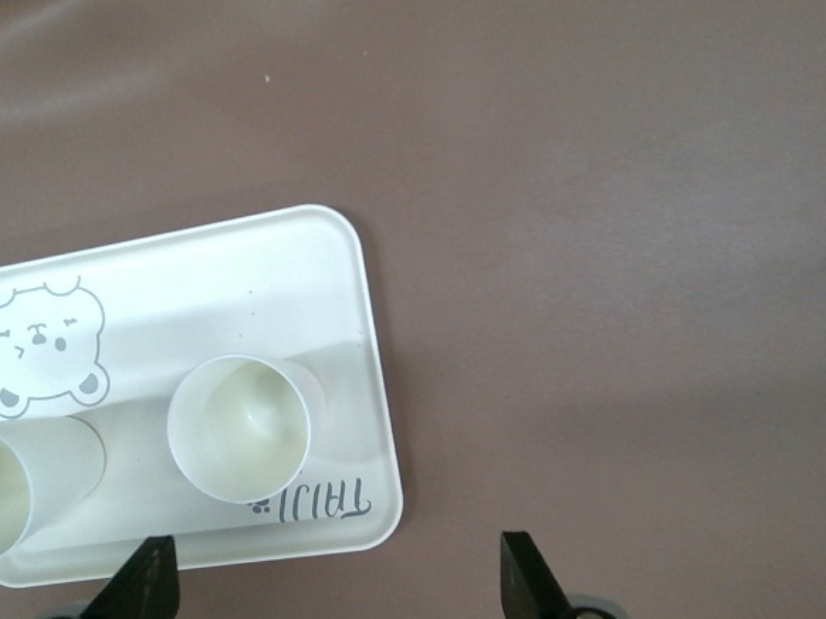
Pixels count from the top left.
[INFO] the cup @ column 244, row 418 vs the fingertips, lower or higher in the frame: higher
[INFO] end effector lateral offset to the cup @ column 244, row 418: 7.3 cm to the left
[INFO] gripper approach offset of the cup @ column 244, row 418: 19.5 cm
